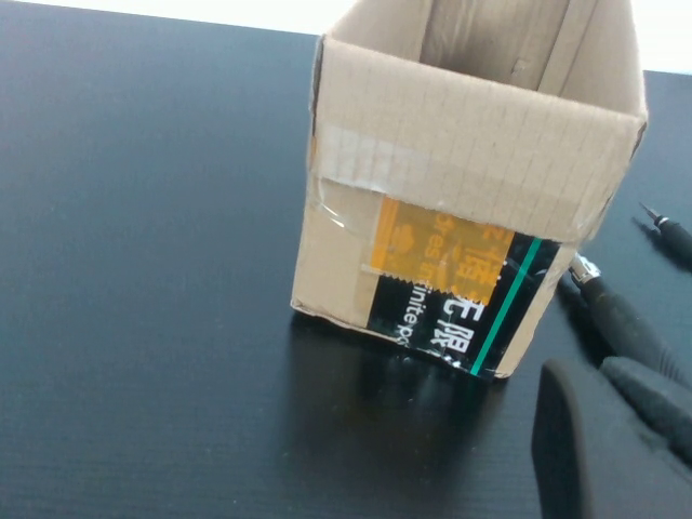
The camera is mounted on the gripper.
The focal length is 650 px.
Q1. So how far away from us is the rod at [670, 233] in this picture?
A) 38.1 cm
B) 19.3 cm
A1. A)

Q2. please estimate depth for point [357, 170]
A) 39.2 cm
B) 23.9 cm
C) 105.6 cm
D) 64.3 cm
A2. B)

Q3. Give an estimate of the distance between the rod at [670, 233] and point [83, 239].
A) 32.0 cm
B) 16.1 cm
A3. A)

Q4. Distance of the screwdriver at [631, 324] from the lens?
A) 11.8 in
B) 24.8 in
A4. A)

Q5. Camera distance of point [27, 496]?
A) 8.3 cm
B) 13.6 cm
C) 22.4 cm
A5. C)

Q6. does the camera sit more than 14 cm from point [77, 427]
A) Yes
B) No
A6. A)

